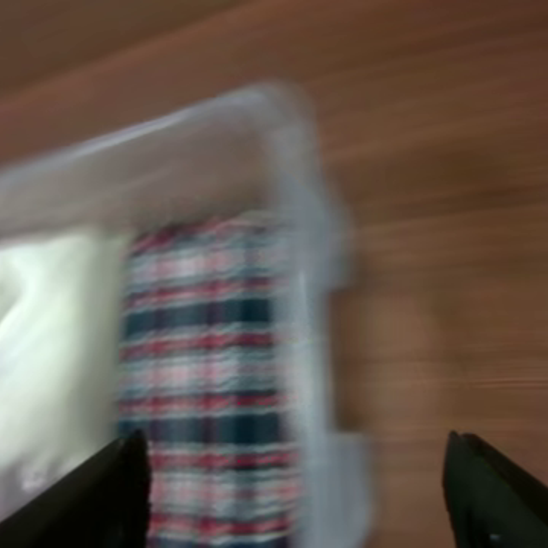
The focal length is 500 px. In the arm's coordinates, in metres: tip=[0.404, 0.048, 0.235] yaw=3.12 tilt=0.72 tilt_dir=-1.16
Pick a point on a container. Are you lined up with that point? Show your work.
Container: at (213, 160)
Spot straight below the gripper: (442, 400)
Gap right in the image ≈ -0.123 m
Gap up in the image ≈ 0.148 m
Image right, in the arm's axes = (cos(yaw), sin(yaw)) = (cos(3.12), sin(3.12)) = (-1.000, 0.022)
Image up, in the arm's axes = (-sin(yaw), cos(yaw)) = (-0.022, -1.000)
Move = gap right · image right + gap up · image up = -0.123 · (-1.000, 0.022) + 0.148 · (-0.022, -1.000) = (0.120, -0.151) m
Target = tip + move = (0.404, 0.048) + (0.120, -0.151) = (0.524, -0.103) m
Length of the move = √(0.120² + (-0.151)²) = 0.193 m
Lined up (within 0.02 m)? 0.193 ≥ 0.02, so no
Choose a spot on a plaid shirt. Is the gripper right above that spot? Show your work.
Plaid shirt: at (200, 379)
Spot straight below the gripper: (442, 400)
Gap right in the image ≈ -0.169 m
Gap up in the image ≈ 0.013 m
Image right, in the arm's axes = (cos(yaw), sin(yaw)) = (cos(3.12), sin(3.12)) = (-1.000, 0.022)
Image up, in the arm's axes = (-sin(yaw), cos(yaw)) = (-0.022, -1.000)
Move = gap right · image right + gap up · image up = -0.169 · (-1.000, 0.022) + 0.013 · (-0.022, -1.000) = (0.169, -0.017) m
Target = tip + move = (0.404, 0.048) + (0.169, -0.017) = (0.573, 0.031) m
Length of the move = √(0.169² + (-0.017)²) = 0.170 m
Lined up (within 0.02 m)? 0.170 ≥ 0.02, so no
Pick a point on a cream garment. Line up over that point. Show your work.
Cream garment: at (41, 288)
Spot straight below the gripper: (442, 400)
Gap right in the image ≈ -0.276 m
Gap up in the image ≈ 0.079 m
Image right, in the arm's axes = (cos(yaw), sin(yaw)) = (cos(3.12), sin(3.12)) = (-1.000, 0.022)
Image up, in the arm's axes = (-sin(yaw), cos(yaw)) = (-0.022, -1.000)
Move = gap right · image right + gap up · image up = -0.276 · (-1.000, 0.022) + 0.079 · (-0.022, -1.000) = (0.274, -0.085) m
Target = tip + move = (0.404, 0.048) + (0.274, -0.085) = (0.678, -0.037) m
Length of the move = √(0.274² + (-0.085)²) = 0.287 m
Lined up before moving (within 0.02 m)? 0.287 ≥ 0.02, so no
